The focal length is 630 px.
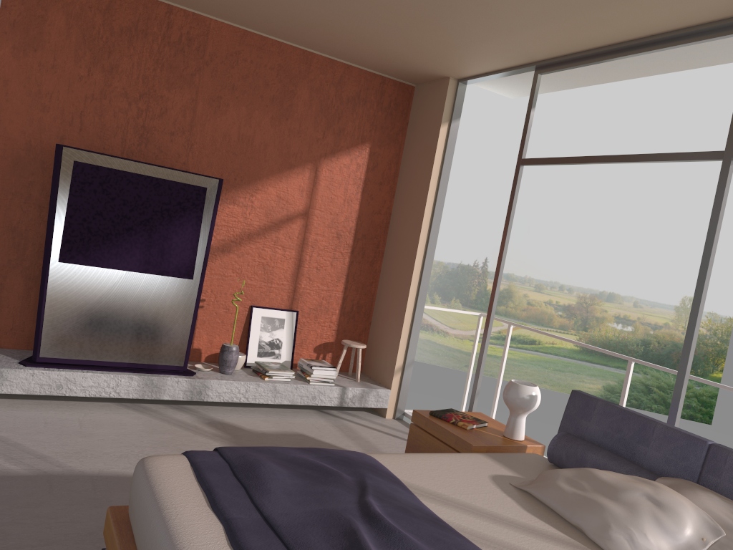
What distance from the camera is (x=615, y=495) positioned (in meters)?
2.63

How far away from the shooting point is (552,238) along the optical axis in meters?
21.9

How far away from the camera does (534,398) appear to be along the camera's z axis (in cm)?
374

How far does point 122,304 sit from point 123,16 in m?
2.22

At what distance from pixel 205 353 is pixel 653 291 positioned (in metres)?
19.2

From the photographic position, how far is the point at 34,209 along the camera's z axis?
4.80 metres

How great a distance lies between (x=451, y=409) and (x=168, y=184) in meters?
2.69

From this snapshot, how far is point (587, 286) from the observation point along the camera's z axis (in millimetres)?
21676

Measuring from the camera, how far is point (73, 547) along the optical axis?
2822mm

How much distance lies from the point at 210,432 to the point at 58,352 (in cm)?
123

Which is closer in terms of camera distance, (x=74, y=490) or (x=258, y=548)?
(x=258, y=548)

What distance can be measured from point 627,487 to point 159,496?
1.87 meters

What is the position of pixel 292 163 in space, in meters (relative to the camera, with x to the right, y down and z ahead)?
(-0.67, -1.00, 5.71)

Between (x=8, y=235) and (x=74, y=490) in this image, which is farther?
(x=8, y=235)

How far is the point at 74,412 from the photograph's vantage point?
452 cm

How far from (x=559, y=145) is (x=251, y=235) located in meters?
18.3

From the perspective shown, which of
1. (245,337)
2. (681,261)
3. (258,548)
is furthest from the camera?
(681,261)

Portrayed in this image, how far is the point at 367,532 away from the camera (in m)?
2.14

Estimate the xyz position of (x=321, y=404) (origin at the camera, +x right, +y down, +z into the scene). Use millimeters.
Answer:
(-395, 1124, 5521)

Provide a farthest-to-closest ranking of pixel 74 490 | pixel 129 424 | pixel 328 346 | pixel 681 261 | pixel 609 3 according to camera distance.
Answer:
1. pixel 681 261
2. pixel 328 346
3. pixel 129 424
4. pixel 609 3
5. pixel 74 490

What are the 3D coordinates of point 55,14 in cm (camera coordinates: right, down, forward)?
(-230, -192, 469)

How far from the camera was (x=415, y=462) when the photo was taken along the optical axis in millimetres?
3055

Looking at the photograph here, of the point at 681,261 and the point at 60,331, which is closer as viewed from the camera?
the point at 60,331
